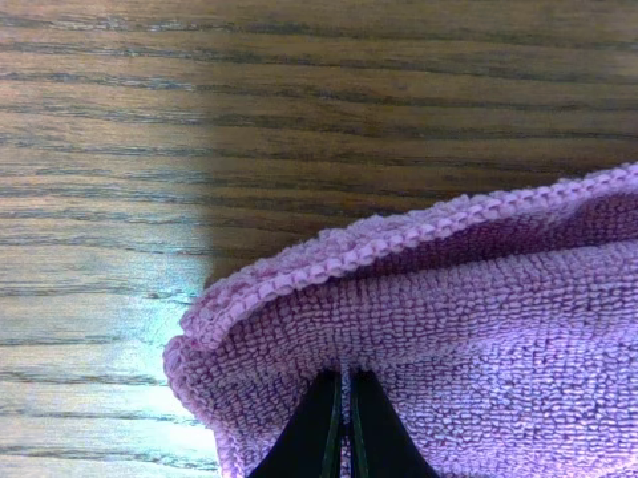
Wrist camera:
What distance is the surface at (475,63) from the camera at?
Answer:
7.8 centimetres
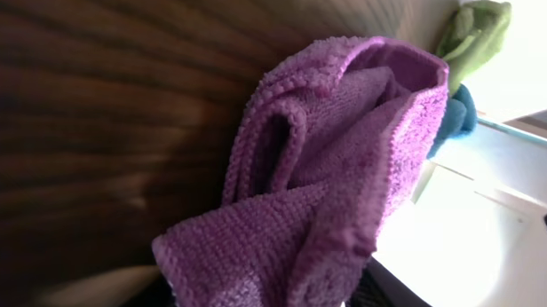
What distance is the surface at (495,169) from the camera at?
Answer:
242.0 centimetres
